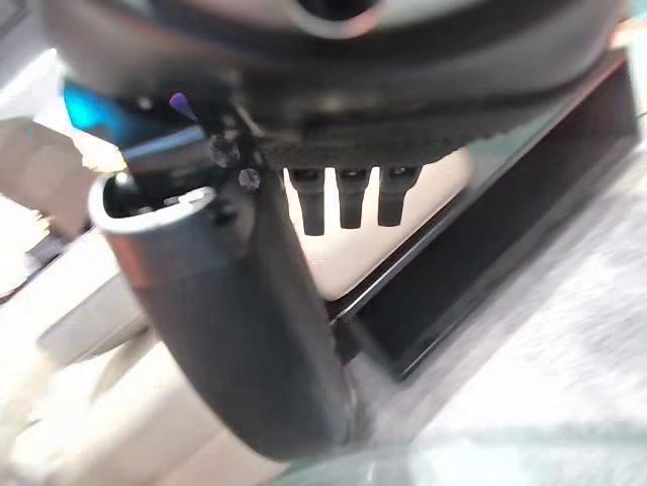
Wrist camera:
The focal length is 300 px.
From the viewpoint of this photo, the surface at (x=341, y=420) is 8.9 cm away.
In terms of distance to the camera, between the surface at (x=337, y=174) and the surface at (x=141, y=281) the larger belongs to the surface at (x=337, y=174).
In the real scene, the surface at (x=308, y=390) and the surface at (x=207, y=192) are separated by 5.6 cm, point to point.
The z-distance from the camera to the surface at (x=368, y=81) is 4.7 cm.
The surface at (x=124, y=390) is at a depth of 42.0 cm.
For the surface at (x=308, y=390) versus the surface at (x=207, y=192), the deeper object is the surface at (x=308, y=390).
